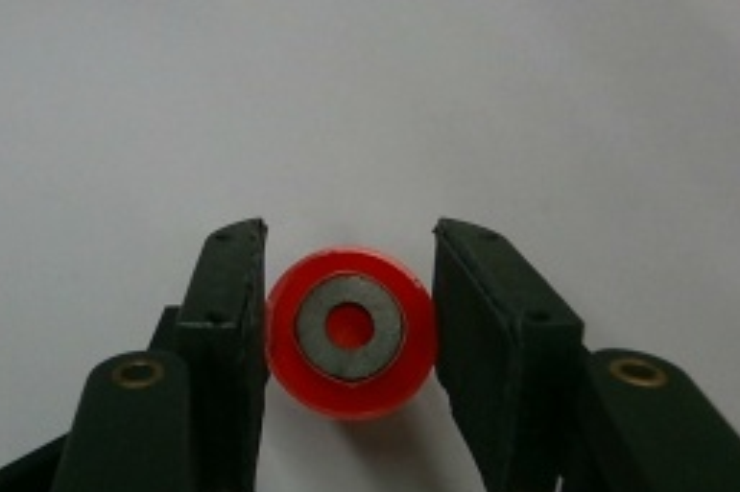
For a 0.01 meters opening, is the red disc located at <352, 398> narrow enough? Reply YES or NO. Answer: NO
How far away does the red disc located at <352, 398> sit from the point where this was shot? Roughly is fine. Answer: Somewhere near 0.09 meters.
